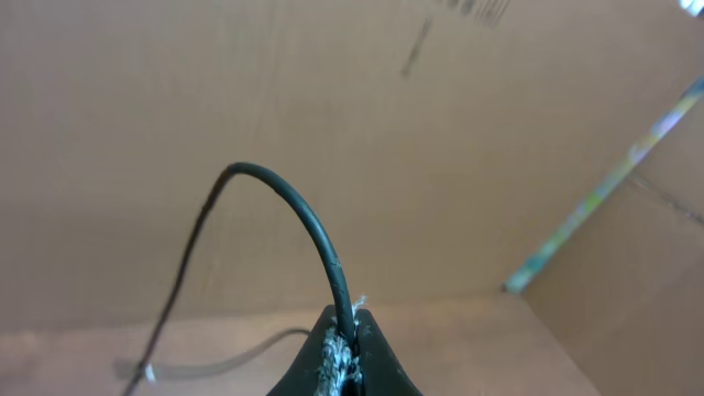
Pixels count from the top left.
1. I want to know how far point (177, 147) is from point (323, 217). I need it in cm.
Around 25.8 centimeters, point to point.
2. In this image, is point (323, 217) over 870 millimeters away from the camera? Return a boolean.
False
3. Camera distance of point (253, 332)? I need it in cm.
Approximately 67.1 centimeters.
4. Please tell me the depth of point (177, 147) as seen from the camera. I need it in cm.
Depth: 45.4 centimeters.
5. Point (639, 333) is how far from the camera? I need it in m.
The camera is 0.814 meters from point (639, 333).
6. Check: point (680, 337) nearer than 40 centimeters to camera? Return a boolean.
False
